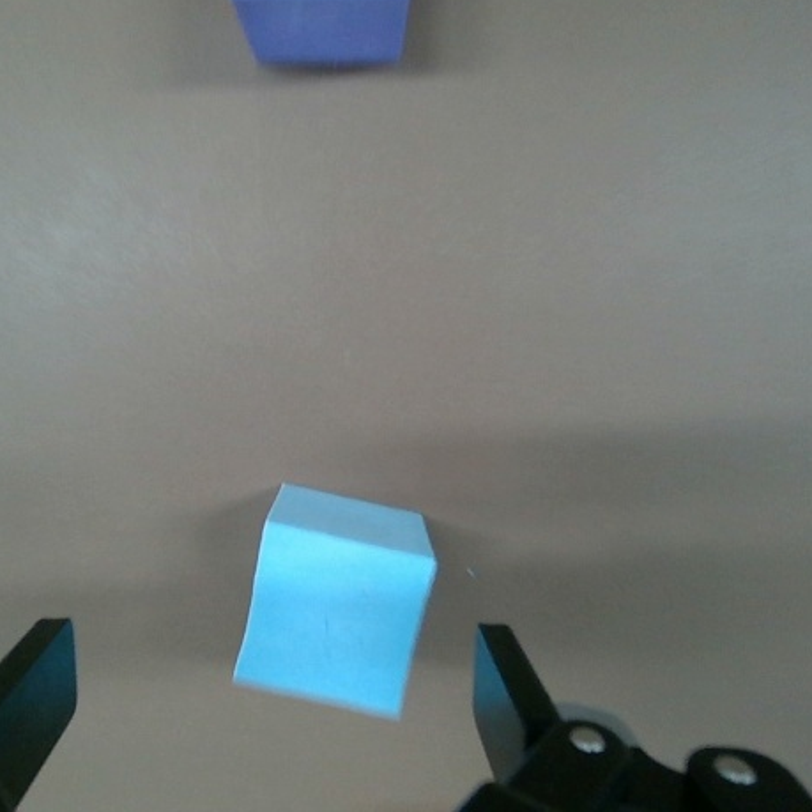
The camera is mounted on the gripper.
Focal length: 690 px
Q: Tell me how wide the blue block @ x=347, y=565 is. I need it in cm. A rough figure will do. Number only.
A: 6
